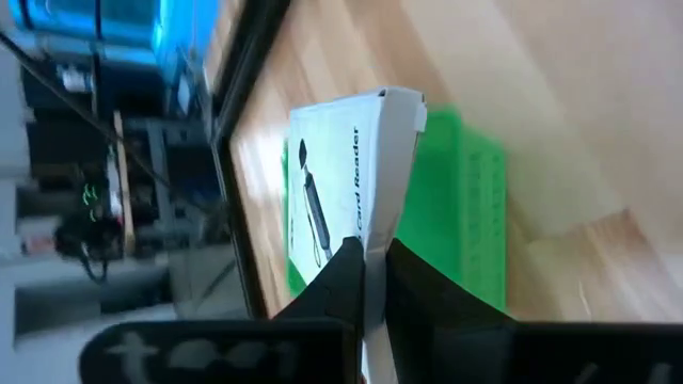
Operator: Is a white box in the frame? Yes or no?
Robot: yes
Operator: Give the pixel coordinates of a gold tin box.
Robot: not visible
